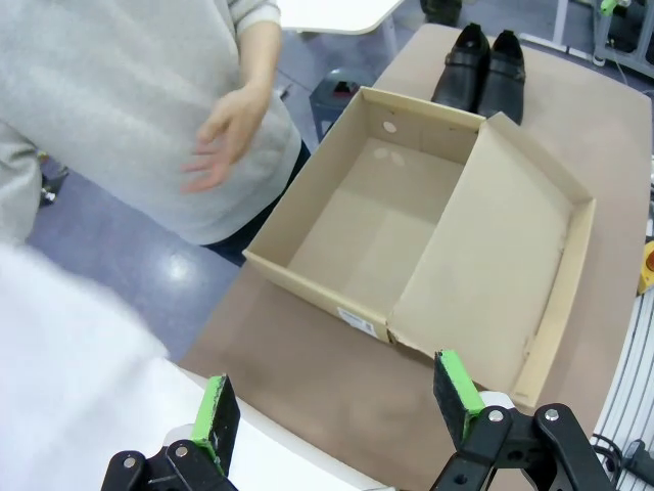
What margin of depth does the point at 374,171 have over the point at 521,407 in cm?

22.1 cm.

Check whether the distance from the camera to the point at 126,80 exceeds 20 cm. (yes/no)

Yes.

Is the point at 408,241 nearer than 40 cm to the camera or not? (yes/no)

No.

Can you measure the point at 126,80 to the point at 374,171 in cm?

42.5 cm.

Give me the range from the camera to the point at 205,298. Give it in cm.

177.3 cm.

